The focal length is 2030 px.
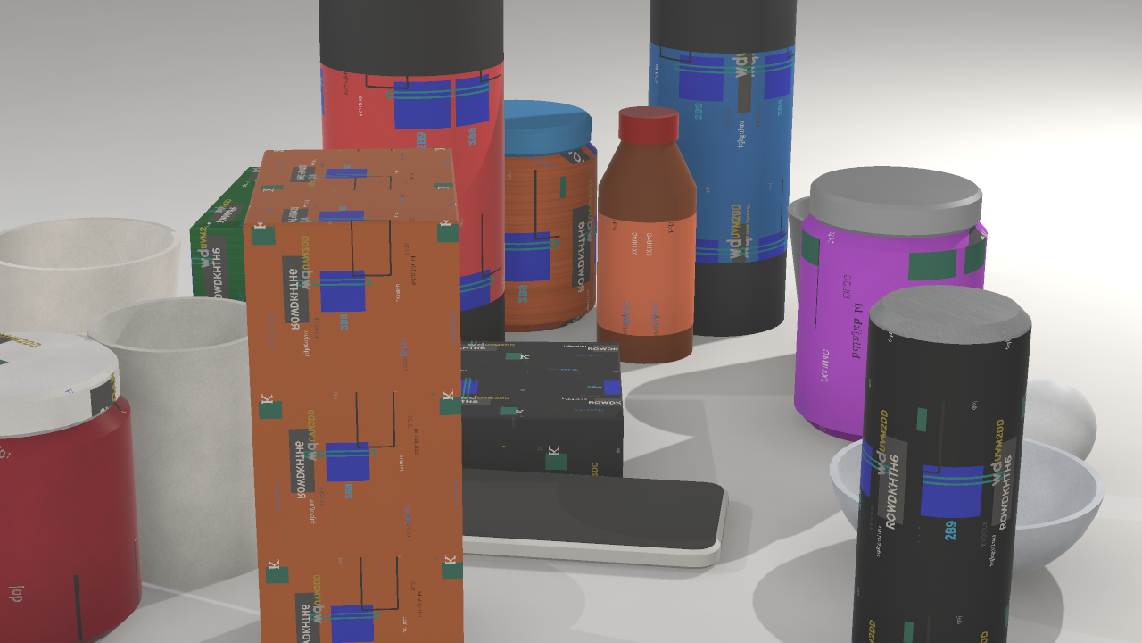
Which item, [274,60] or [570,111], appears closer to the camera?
[570,111]

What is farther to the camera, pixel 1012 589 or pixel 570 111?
pixel 570 111

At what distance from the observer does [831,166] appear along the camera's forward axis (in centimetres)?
143.9

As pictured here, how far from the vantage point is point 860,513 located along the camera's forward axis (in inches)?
27.24

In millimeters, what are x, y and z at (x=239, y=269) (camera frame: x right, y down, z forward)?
(-163, -26, 1000)

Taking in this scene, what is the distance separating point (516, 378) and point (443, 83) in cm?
14.1

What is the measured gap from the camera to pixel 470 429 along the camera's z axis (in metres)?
0.87

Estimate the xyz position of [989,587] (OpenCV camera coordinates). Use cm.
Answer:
(14.0, 8.9, 67.8)

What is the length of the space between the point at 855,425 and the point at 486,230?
0.20m

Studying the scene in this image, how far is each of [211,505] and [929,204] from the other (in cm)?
33.7

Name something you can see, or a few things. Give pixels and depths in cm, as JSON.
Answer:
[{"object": "bottle", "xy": [647, 241], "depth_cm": 100.5}, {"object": "phone", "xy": [592, 518], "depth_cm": 81.7}]

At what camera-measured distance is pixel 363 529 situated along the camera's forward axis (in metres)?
0.64

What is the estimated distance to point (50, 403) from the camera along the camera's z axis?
0.69 meters

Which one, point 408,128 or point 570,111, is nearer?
point 408,128

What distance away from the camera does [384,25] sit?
3.040 feet

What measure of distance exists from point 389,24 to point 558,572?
0.28 m

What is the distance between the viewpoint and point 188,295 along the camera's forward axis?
1133 mm

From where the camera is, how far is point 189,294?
1135 mm
